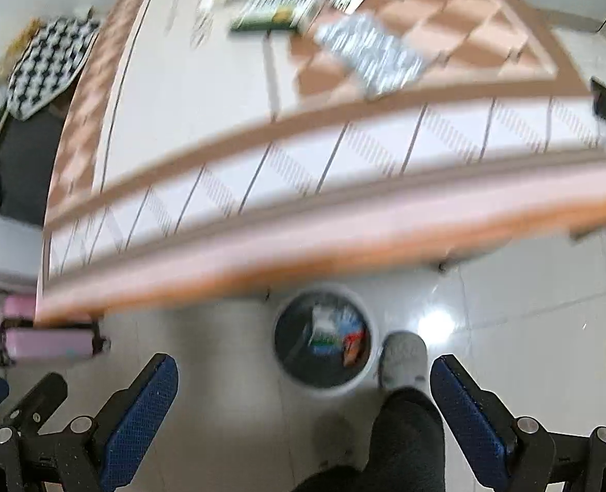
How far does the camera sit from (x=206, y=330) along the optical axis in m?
0.983

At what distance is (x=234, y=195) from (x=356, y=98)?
0.401ft

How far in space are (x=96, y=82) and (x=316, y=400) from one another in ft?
3.032

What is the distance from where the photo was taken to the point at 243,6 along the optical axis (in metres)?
0.296

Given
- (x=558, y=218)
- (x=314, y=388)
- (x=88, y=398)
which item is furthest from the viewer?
(x=88, y=398)

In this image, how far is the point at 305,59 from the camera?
0.824 ft

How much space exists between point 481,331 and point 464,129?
76.9 centimetres

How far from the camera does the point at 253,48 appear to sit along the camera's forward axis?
0.893ft

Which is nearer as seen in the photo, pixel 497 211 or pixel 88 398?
pixel 497 211

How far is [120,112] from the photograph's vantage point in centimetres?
31.4

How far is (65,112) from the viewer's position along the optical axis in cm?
82.3

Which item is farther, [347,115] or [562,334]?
[562,334]

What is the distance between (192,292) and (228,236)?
52 mm

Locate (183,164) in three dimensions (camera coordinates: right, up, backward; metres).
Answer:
(-0.105, 0.074, -0.263)

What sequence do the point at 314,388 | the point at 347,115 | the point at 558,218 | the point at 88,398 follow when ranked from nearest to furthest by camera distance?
the point at 558,218, the point at 347,115, the point at 314,388, the point at 88,398

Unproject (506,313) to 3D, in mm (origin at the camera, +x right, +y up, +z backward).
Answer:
(588, -186, -770)

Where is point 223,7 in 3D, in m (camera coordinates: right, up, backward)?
(-0.099, 0.302, -0.308)

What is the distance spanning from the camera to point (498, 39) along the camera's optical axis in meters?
0.207

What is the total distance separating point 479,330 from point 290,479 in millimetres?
738

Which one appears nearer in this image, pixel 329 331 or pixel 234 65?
pixel 234 65

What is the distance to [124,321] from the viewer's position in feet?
3.551

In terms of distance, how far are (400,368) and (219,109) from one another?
0.719m

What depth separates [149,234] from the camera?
25.9cm
